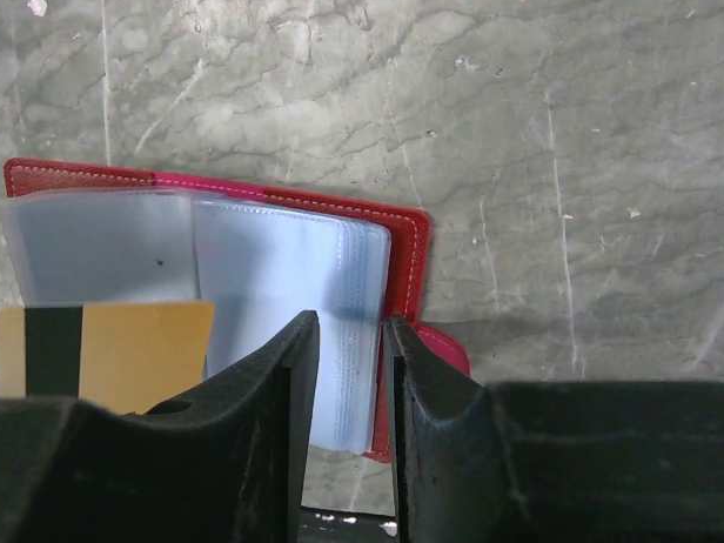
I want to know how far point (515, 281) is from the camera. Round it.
15 centimetres.

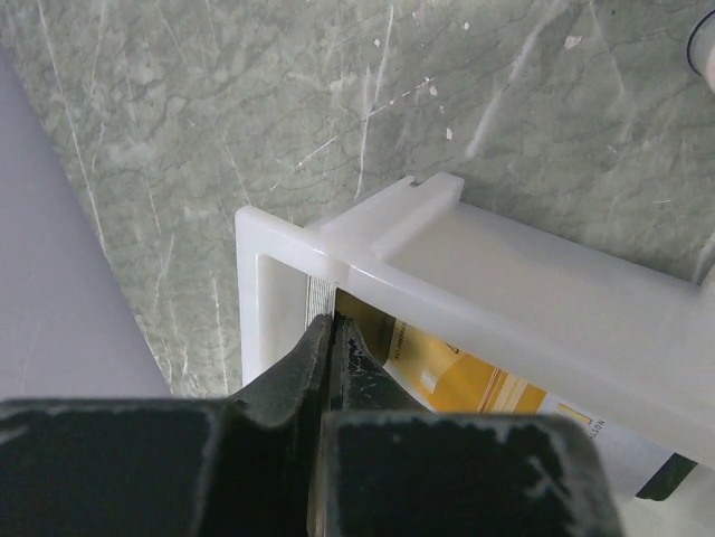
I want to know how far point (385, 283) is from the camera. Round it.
10 centimetres.

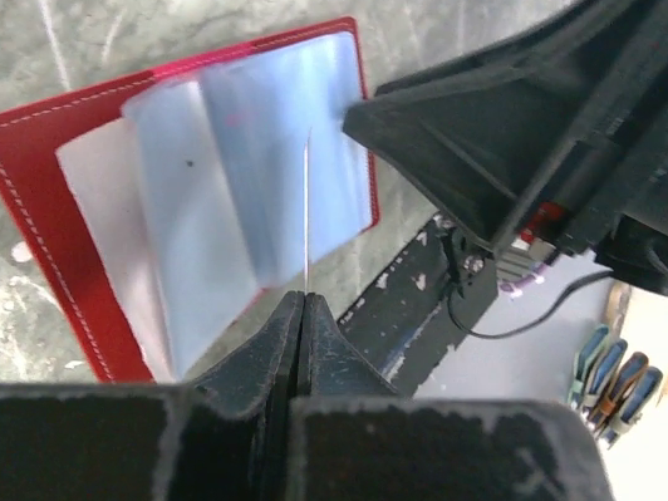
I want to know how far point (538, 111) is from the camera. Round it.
15 centimetres.

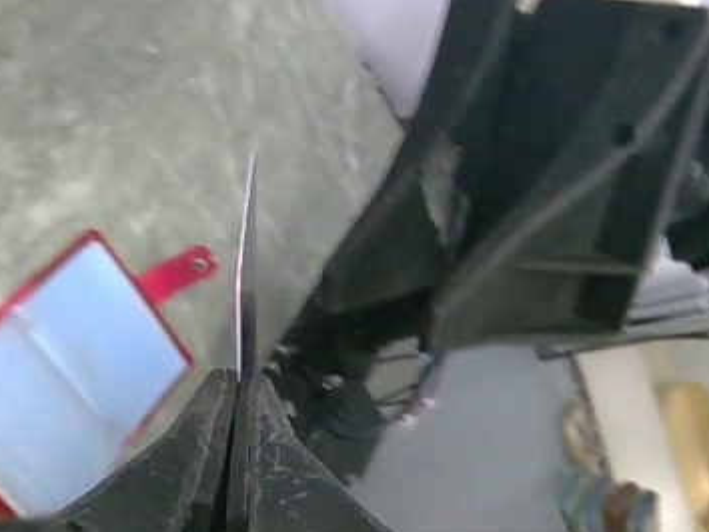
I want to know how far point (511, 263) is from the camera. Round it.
22 centimetres.

